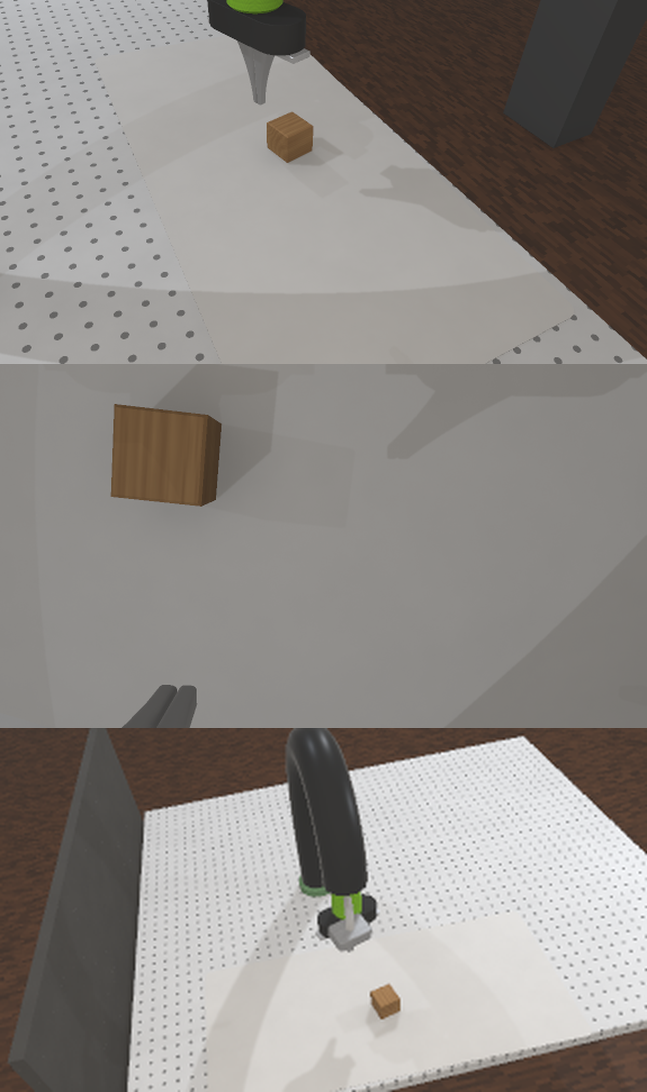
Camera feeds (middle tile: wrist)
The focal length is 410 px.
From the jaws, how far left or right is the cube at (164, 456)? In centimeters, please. left: 2.4
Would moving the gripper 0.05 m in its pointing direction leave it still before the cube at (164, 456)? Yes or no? yes
